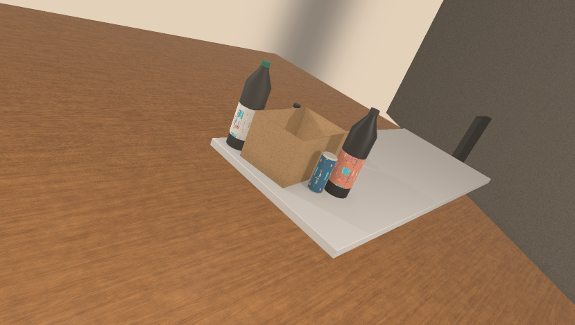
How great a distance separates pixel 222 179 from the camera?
2.607m

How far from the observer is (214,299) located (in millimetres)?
1690

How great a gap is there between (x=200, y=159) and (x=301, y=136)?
4.765 ft

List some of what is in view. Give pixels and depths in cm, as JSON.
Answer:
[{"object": "bottle", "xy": [250, 104], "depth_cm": 121.5}, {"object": "can", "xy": [322, 172], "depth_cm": 117.9}]

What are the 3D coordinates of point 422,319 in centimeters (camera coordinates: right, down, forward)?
(75.3, 87.6, 207.8)

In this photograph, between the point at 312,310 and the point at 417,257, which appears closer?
the point at 312,310

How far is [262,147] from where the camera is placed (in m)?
1.190

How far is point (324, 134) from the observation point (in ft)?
4.558

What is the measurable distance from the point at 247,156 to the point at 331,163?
27.7 centimetres

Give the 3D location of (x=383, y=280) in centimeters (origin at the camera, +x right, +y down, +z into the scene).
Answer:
(58.4, 71.7, 225.8)

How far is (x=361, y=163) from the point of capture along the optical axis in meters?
1.195

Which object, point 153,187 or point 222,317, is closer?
point 222,317

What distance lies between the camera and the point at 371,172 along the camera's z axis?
155.5 centimetres

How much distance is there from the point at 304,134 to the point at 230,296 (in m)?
0.853

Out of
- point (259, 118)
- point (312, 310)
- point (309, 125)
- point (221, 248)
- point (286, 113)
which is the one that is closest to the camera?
point (259, 118)

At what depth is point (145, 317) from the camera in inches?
58.72

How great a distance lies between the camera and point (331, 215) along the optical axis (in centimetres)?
113.0

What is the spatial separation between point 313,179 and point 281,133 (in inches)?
7.43
